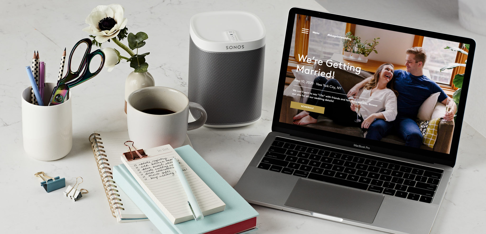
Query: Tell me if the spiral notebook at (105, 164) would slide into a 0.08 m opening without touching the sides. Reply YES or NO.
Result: NO
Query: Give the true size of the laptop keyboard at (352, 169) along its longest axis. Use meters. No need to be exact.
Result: 0.25 m
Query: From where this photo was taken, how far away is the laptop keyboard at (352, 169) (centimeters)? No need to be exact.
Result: 100 cm
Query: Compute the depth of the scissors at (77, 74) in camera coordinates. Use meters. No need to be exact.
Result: 0.98 m
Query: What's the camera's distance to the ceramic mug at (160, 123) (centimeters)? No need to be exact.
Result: 98 cm
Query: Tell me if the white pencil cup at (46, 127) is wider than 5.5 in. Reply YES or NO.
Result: NO
